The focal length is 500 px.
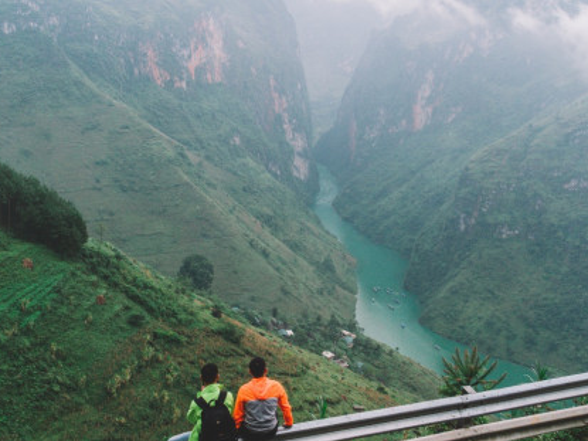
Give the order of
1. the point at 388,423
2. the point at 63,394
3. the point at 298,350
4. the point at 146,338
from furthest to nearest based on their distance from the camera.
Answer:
the point at 298,350
the point at 146,338
the point at 63,394
the point at 388,423

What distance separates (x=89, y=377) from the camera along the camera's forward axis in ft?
87.1

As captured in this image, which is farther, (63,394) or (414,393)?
(414,393)

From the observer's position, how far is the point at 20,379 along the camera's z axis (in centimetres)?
2413

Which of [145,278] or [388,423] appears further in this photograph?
[145,278]

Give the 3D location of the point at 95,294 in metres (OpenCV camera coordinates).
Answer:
(-12.74, 4.74, 32.08)

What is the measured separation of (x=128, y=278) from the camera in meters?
35.9

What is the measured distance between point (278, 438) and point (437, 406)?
92.9 inches

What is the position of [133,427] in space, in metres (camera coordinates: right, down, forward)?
(-8.01, 10.36, 25.00)

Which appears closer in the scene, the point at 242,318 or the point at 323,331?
the point at 242,318

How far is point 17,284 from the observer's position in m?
28.9

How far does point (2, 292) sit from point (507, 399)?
28083mm

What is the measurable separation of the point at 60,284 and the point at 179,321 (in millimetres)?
8087

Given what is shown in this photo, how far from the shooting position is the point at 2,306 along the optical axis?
26.9 m

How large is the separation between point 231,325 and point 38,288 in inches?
547

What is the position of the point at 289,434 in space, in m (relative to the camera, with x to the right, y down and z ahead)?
(-0.06, 3.02, 7.03)

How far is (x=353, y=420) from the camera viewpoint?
706cm

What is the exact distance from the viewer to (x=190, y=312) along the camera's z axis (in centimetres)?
3690

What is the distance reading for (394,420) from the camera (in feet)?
23.8

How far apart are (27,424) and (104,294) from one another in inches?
427

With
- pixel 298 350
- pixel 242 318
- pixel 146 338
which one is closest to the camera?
pixel 146 338

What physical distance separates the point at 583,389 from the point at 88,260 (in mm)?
32367

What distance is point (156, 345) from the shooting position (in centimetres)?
3105
